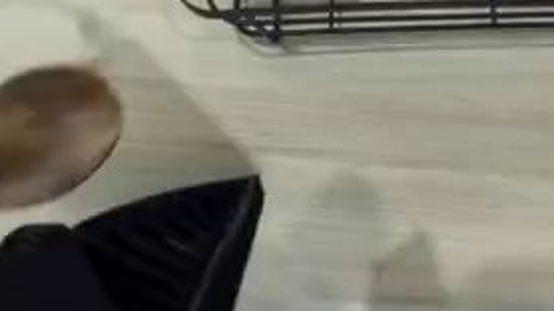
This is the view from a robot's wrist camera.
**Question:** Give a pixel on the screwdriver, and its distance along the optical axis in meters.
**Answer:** I can't find the screwdriver in this picture.

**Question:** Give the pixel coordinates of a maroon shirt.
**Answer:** There isn't a maroon shirt in this view.

